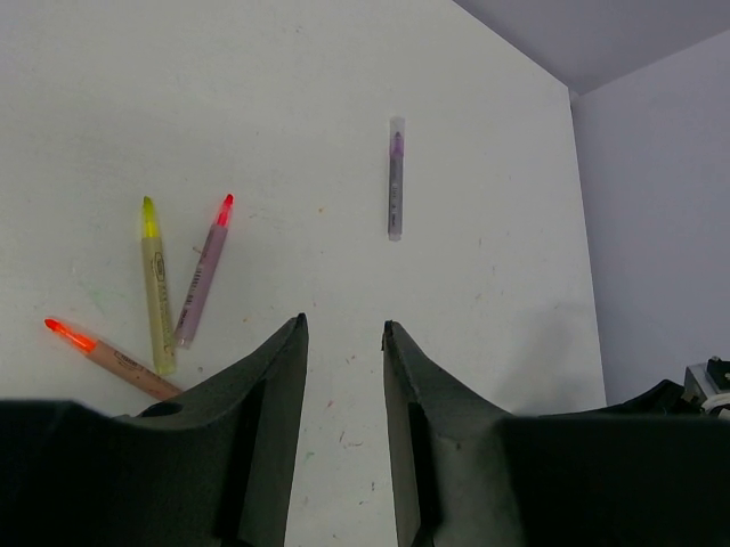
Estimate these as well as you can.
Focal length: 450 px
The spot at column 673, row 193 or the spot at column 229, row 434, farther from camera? the spot at column 673, row 193
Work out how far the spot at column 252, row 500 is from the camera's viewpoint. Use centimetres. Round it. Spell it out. eight centimetres
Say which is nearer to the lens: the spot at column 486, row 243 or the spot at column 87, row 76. the spot at column 87, row 76
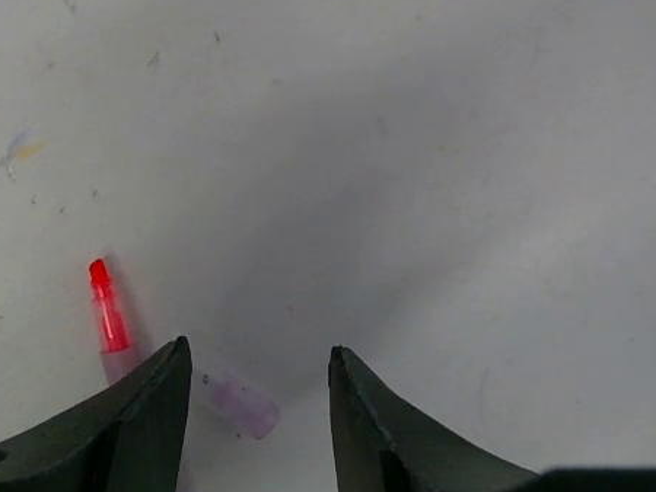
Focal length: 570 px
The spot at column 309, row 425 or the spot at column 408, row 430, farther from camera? the spot at column 309, row 425
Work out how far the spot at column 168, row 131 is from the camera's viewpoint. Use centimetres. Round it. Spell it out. sixteen centimetres
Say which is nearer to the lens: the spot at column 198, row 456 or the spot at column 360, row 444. the spot at column 360, row 444
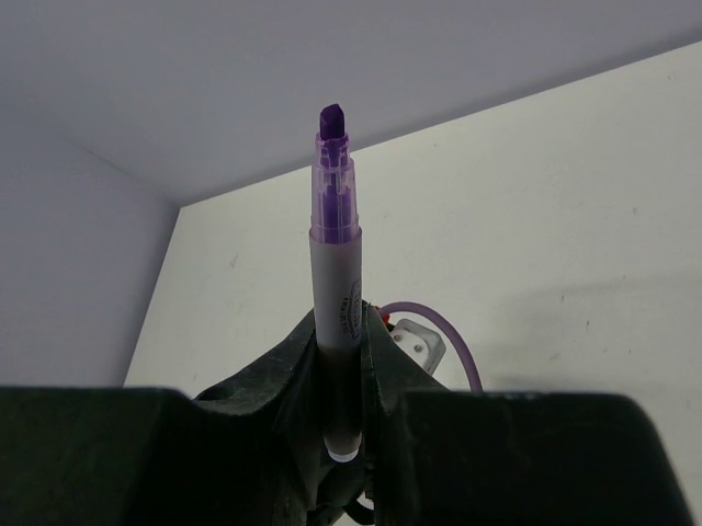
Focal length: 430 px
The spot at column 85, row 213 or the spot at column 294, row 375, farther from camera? the spot at column 85, row 213
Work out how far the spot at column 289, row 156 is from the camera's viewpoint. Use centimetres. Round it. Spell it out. eighty-one centimetres
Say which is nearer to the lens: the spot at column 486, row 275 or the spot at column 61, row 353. the spot at column 486, row 275
